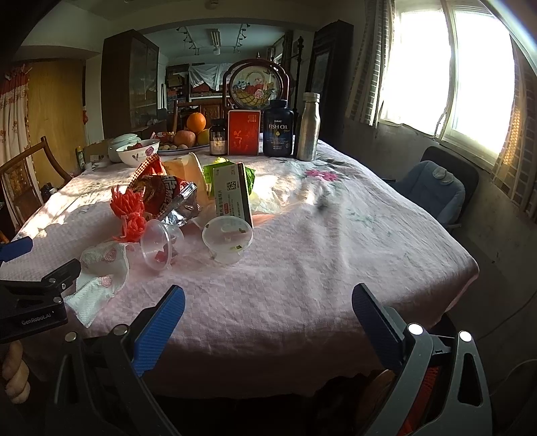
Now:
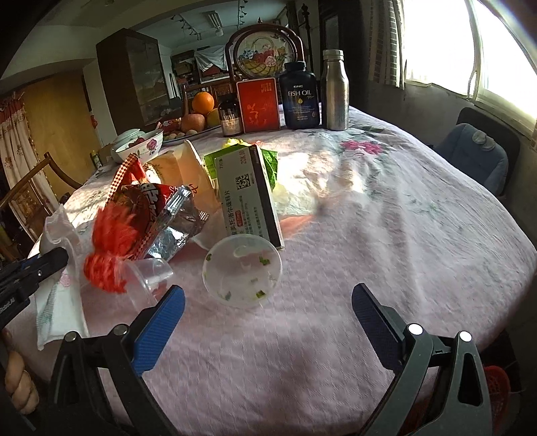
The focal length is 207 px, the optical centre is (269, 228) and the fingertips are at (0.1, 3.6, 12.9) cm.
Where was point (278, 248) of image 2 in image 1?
[251, 226]
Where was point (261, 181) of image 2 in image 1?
[243, 187]
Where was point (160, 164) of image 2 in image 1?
[169, 167]
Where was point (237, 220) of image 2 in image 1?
[225, 209]
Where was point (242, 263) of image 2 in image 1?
[225, 237]
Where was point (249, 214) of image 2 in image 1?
[234, 206]
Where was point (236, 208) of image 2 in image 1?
[225, 201]
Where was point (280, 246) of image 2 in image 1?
[251, 227]
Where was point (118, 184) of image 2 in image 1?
[139, 174]
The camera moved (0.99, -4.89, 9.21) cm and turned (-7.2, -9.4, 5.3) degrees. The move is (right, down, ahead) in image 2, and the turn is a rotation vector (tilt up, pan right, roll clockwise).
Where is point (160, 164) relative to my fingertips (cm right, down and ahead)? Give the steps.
Same point in image 1: (169, 167)
Lens distortion: significant, but it mostly cancels in the depth
With the camera's turn undone = (169, 167) rotated by (7.2, 9.4, -5.3) degrees = (199, 151)
Shift in x = 199 − 160 = 39 px
Pixels from centre = 199 − 269 = -70 px
Depth = (focal length × move right − pixels from centre × move ahead) ÷ shift = (207 × 0.99 − (-70) × 9.21) ÷ 39 = (204.93 − (-644.7)) ÷ 39 = 849.63 ÷ 39 = 21.8 cm
Right of the camera ≈ -13.3 cm
Down from the camera ≈ -7.7 cm
From the fingertips = (right, down, depth) − fingertips = (-13.3, -7.7, 21.8) − (0.1, 3.6, 12.9) = (-13.4, -11.3, 8.9) cm
Would the fingertips close on that exact spot? no
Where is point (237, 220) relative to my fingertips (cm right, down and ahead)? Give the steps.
Same point in image 1: (225, 209)
Lens distortion: small
With the camera's turn undone = (225, 209) rotated by (7.2, 9.4, -5.3) degrees = (256, 186)
Shift in y = 186 − 220 = -34 px
Pixels from centre = 186 − 228 = -42 px
Depth = (focal length × move down − pixels from centre × move ahead) ÷ shift = (207 × (-4.89) − (-42) × 9.21) ÷ (-34) = (-1012.23 − (-386.82)) ÷ (-34) = -625.41 ÷ (-34) = 18.4 cm
Right of the camera = (x − centre x) × depth ÷ focal length = (237 − 269) × 18.4 ÷ 207 = -2.8 cm
Down from the camera = (y − centre y) × depth ÷ focal length = (220 − 228) × 18.4 ÷ 207 = -0.7 cm
From the fingertips = (right, down, depth) − fingertips = (-2.8, -0.7, 18.4) − (0.1, 3.6, 12.9) = (-2.9, -4.3, 5.5) cm
Would the fingertips close on that exact spot? no
